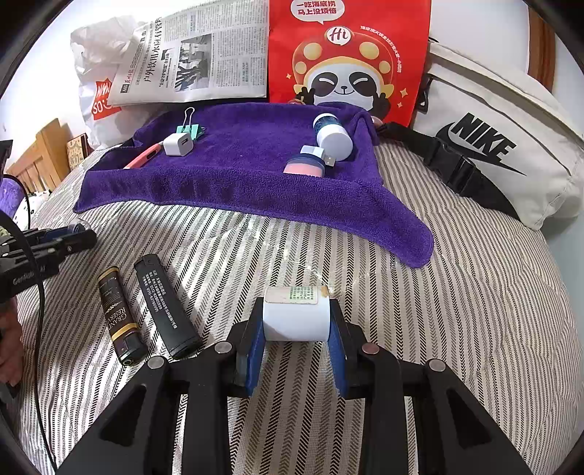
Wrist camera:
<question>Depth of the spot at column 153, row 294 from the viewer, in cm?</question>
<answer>Roughly 12 centimetres from the viewpoint.</answer>
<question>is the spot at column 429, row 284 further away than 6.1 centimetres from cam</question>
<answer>yes</answer>
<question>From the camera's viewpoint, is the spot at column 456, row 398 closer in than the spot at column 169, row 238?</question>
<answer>yes</answer>
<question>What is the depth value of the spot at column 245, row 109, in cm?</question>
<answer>29 centimetres, roughly.</answer>
